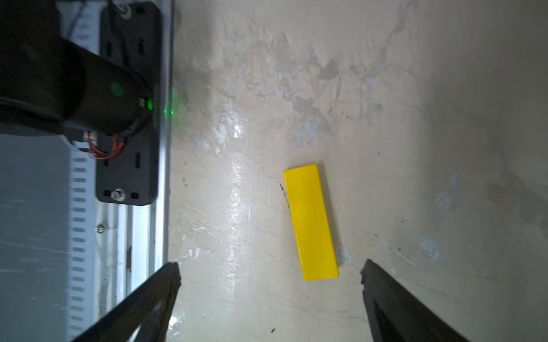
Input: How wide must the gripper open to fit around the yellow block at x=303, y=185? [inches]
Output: 1.2 inches
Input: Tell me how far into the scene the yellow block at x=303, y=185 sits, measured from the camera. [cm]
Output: 16.8 centimeters
